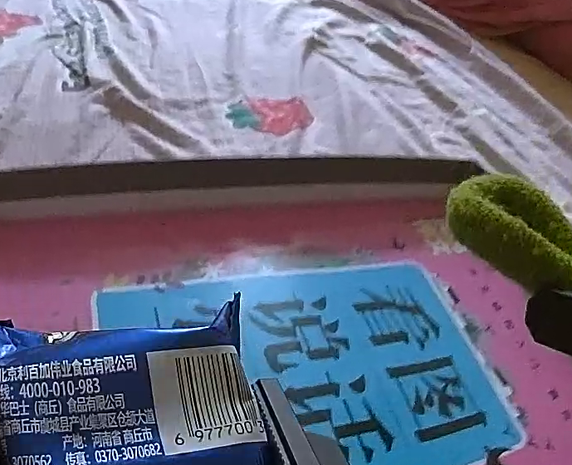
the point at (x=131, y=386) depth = 3.6 in
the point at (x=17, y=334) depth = 3.7 in
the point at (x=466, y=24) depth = 29.6 in
